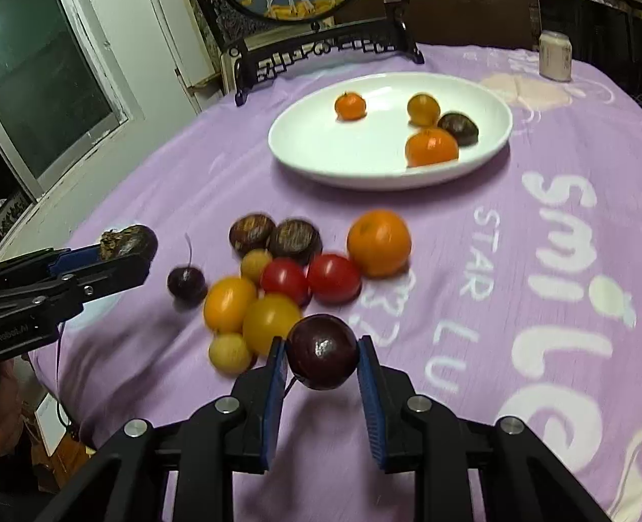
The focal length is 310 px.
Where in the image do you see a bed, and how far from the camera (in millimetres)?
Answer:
No bed in view.
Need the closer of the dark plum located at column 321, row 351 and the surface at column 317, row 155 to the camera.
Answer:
The dark plum located at column 321, row 351.
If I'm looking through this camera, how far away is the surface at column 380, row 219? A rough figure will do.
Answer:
181 mm.
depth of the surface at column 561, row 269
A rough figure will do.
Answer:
158 mm.
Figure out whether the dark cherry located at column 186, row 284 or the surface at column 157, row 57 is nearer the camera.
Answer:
The dark cherry located at column 186, row 284.
